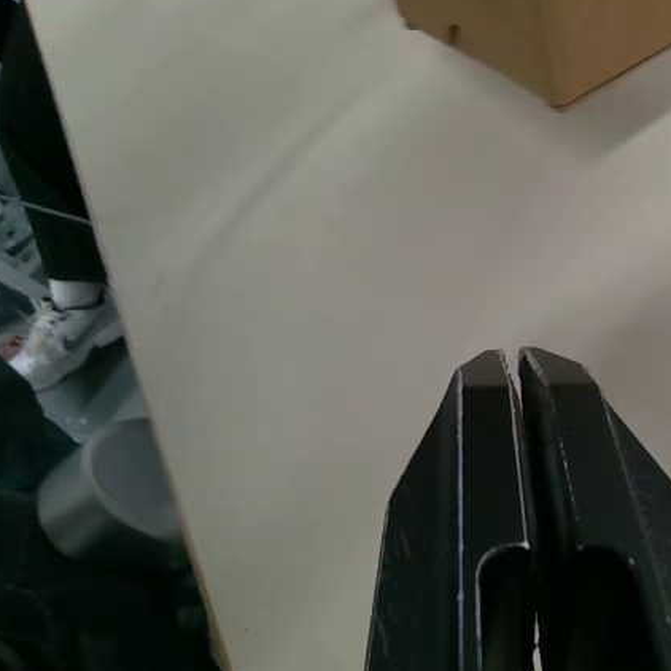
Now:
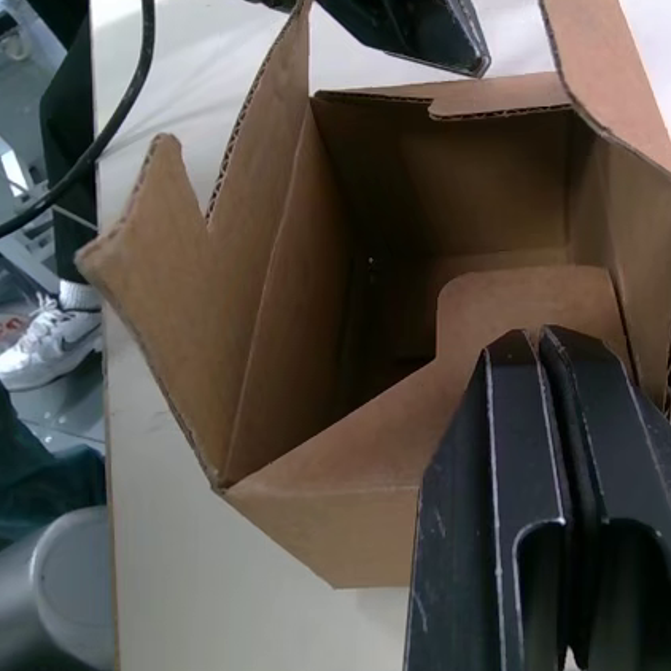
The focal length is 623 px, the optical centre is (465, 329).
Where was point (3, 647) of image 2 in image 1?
[78, 534]
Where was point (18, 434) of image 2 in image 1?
[47, 429]
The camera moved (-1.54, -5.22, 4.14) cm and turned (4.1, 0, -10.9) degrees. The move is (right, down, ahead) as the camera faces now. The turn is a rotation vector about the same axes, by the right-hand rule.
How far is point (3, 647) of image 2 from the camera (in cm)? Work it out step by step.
In image 1: (78, 534)
Lens distortion: small
Corrected for the turn = (78, 534) rotated by (-4.1, 0, 10.9) degrees = (33, 505)
Disparity in y = 505 - 647 = -142 px
Pixels from centre = 505 - 329 = 176 px
Depth = (focal length · move down - pixels from centre · move ahead) / disparity = (623 · (-5.22) - 176 · 4.14) / (-142) = (-3252.06 - 728.64) / (-142) = -3980.7 / (-142) = 28.0 cm
